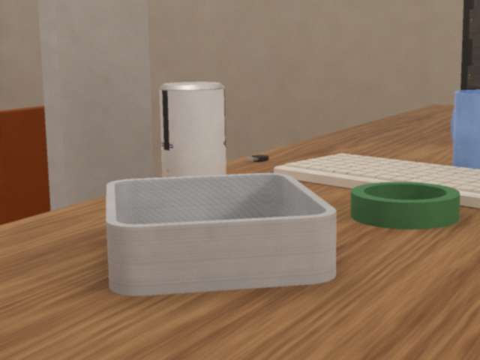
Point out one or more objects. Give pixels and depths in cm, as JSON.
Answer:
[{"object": "mug", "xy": [466, 129], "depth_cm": 89.8}]

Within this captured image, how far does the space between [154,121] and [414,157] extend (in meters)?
3.30

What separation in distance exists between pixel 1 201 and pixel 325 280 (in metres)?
2.27

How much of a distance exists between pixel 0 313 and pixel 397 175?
0.49 m

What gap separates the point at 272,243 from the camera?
526mm

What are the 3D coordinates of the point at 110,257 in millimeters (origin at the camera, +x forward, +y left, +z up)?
(524, 87, -52)

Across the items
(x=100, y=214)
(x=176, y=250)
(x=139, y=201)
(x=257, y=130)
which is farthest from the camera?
(x=257, y=130)

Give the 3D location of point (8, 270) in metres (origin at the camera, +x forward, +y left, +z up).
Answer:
(0.580, 0.172, -0.067)

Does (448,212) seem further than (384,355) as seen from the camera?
Yes

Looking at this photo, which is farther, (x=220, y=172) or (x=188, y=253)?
(x=220, y=172)

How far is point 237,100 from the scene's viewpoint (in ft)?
14.44

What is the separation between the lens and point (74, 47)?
2.12 meters

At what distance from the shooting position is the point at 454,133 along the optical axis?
92.1 centimetres

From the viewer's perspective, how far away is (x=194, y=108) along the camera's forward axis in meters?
0.77

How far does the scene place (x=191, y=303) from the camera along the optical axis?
0.50 m

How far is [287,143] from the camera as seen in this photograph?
4.53 meters

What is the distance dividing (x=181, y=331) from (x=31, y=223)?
319 mm

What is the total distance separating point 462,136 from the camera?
905 millimetres
